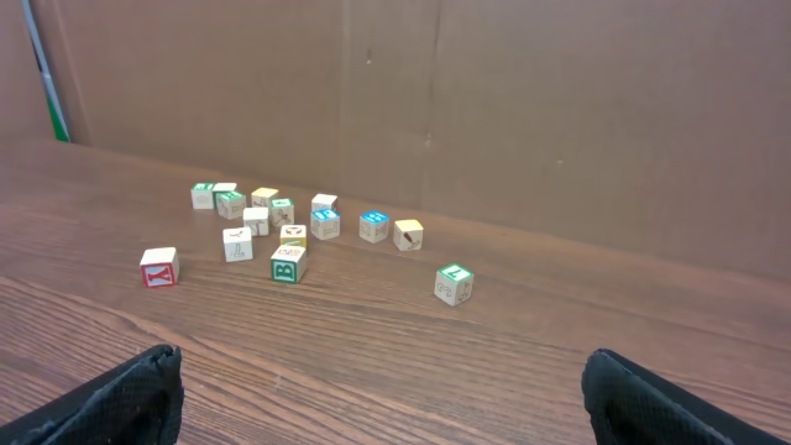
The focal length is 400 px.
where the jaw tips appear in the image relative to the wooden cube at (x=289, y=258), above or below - Below.
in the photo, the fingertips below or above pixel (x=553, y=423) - Above.
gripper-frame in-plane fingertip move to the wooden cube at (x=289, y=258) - Left by 11.3 cm, down by 14.6 cm.
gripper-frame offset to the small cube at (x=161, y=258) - Left by 24.3 cm, down by 13.8 cm, forward by 28.8 cm.
